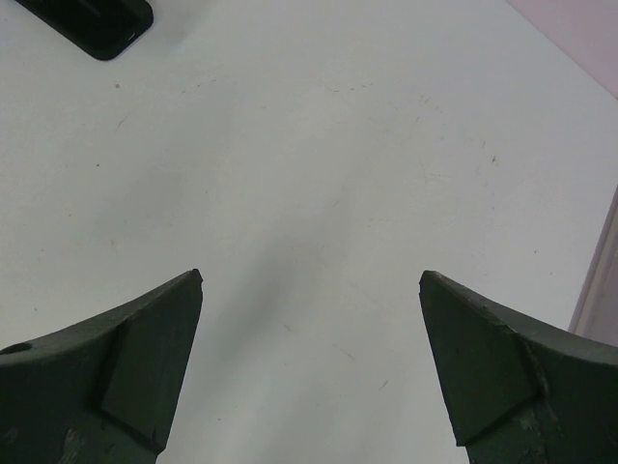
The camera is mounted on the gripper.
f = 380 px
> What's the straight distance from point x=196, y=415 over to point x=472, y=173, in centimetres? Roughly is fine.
38 centimetres.
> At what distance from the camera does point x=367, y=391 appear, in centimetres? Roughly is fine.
34 centimetres.
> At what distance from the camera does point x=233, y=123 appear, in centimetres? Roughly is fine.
36 centimetres.
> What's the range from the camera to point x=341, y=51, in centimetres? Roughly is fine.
42 centimetres.
